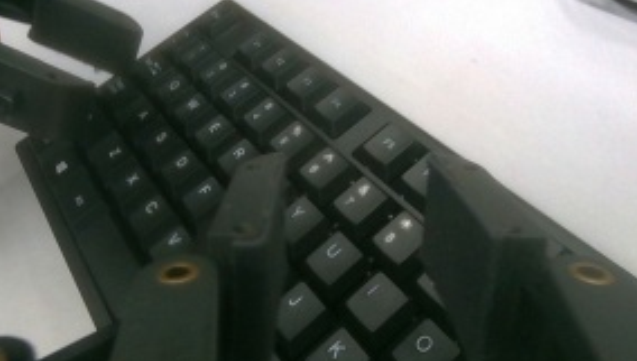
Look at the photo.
Give me the depth of pixel column 146, row 21. (Unit: meters) A rough figure will do. Digits only.

0.29

what depth is pixel column 155, row 95 at
(Unit: meters) A rough figure will do. Digits only.

0.22

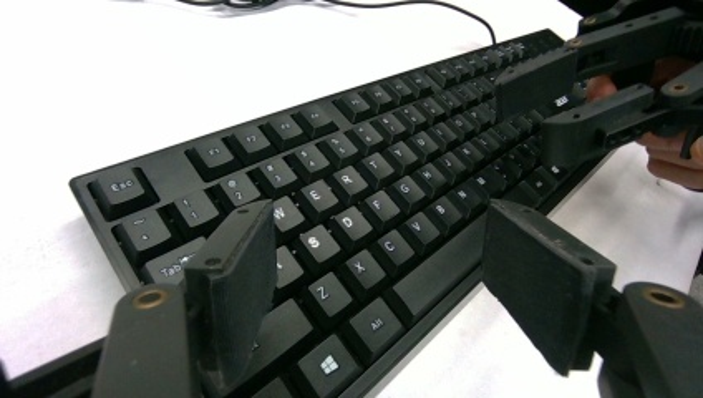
Give me the depth of pixel column 627, row 173. (Unit: meters) A rough figure will do. Digits only.

0.29

what depth is pixel column 65, row 111 at
(Unit: meters) A rough figure will do. Digits only.

0.17

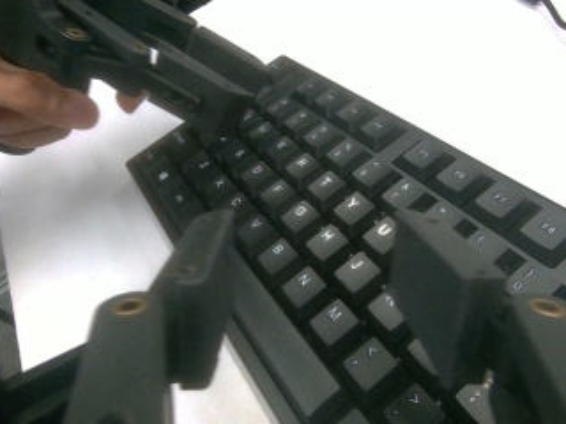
Give me the depth of pixel column 255, row 325. (Unit: meters) A rough figure will do. Digits only.

0.15

what depth is pixel column 398, row 370 at
(Unit: meters) A rough figure will do. Digits only.

0.12

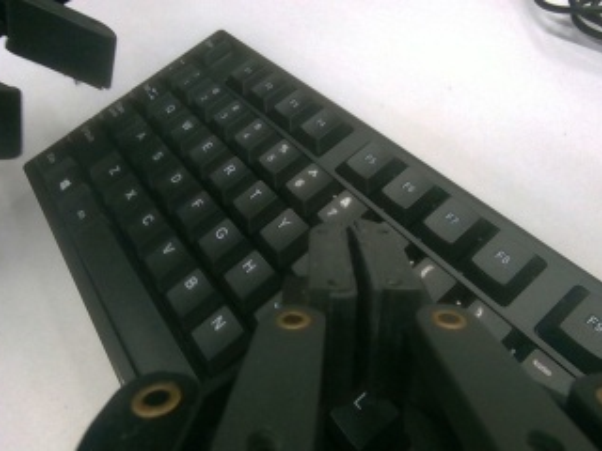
Give me the depth of pixel column 162, row 61. (Unit: meters) A rough figure will do. Digits only.

0.26

what depth is pixel column 333, row 284 at
(Unit: meters) A rough figure will do. Digits only.

0.08

